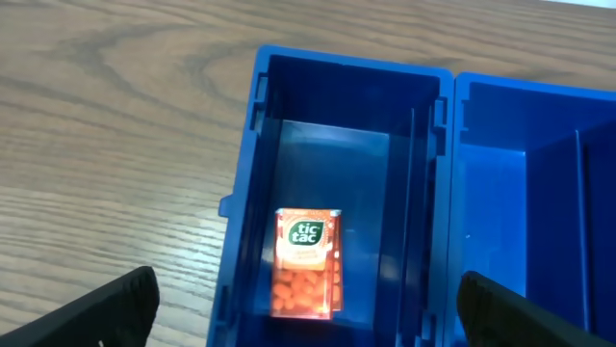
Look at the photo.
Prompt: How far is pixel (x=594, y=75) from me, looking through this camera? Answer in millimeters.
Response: Maybe 251mm.

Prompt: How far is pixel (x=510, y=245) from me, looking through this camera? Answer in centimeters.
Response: Estimated at 21.6cm.

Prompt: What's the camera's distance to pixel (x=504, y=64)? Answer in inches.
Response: It's roughly 9.9in from the lens.

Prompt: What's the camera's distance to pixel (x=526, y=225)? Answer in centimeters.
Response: It's 21.8cm away.

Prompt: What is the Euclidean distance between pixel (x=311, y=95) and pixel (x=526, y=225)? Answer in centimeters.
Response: Close to 17.7cm.

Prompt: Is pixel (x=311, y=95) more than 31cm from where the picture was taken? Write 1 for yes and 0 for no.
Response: 0

